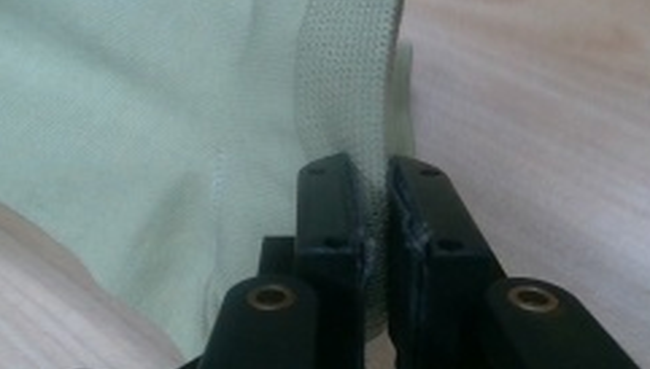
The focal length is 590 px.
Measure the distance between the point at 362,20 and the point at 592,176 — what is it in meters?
0.098

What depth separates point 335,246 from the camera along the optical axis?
0.079m

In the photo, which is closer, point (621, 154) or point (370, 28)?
point (370, 28)

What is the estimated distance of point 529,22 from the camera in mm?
185

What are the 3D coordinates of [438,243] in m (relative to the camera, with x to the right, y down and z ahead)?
(0.015, 0.008, 0.078)

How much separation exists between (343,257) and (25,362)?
13.4 cm

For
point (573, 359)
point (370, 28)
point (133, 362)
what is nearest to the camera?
point (573, 359)

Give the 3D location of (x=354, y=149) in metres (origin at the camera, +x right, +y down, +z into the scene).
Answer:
(0.005, -0.007, 0.109)

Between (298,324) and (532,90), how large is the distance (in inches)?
5.37

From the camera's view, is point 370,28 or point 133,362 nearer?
point 370,28

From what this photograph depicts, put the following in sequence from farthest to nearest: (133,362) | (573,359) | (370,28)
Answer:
(133,362) > (370,28) > (573,359)

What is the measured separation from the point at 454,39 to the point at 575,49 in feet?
0.120

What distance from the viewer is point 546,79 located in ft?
0.589

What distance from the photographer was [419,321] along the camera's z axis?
79 mm

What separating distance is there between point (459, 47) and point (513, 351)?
0.448ft

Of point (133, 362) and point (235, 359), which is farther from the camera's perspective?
point (133, 362)

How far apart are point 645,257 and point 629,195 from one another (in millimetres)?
18

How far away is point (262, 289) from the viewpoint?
7.4 cm

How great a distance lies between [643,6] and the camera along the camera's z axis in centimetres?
18.4

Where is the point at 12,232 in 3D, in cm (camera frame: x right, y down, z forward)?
(-9.8, 1.5, 18.0)

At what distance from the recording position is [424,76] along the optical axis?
0.183 m

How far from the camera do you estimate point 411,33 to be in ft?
0.616

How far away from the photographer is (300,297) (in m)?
0.073
